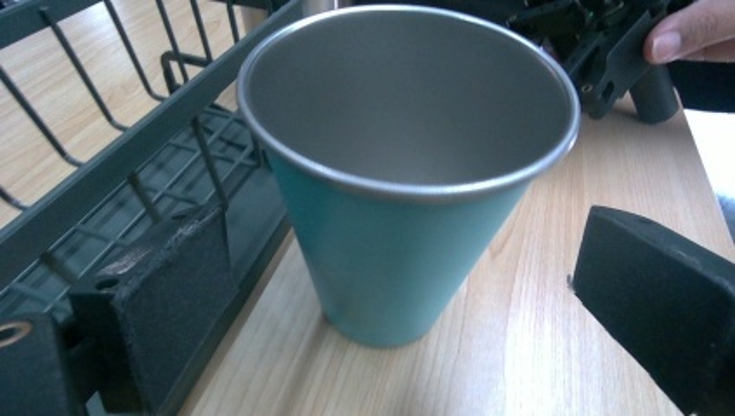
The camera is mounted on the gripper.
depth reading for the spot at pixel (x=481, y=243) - 0.098 meters
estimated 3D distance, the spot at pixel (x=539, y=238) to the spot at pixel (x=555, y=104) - 0.126 meters
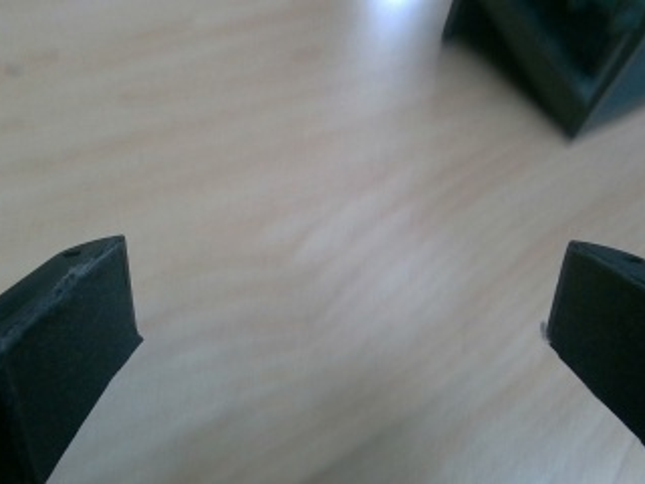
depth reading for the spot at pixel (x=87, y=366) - 0.070 meters
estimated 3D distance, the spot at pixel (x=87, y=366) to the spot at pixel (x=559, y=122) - 0.222 meters
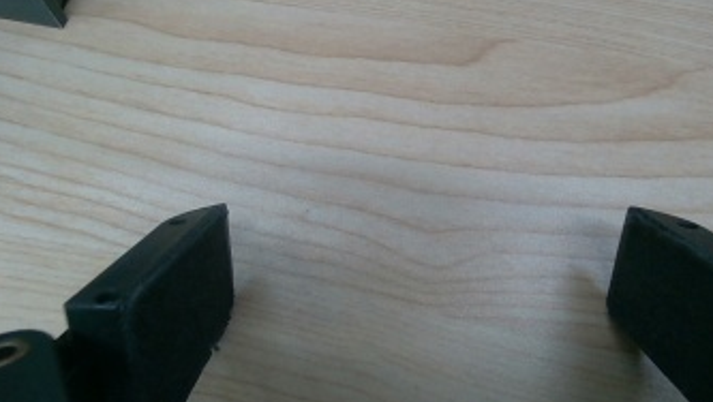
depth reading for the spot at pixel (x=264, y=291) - 0.104 meters
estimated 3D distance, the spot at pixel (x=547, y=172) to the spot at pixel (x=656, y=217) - 0.037 meters
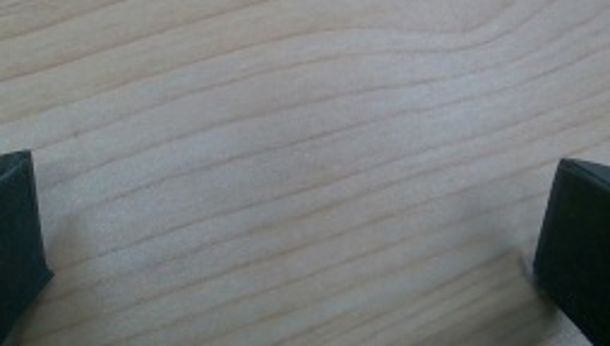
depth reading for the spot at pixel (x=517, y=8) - 0.132 meters
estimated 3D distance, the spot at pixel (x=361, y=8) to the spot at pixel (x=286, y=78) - 0.027 meters
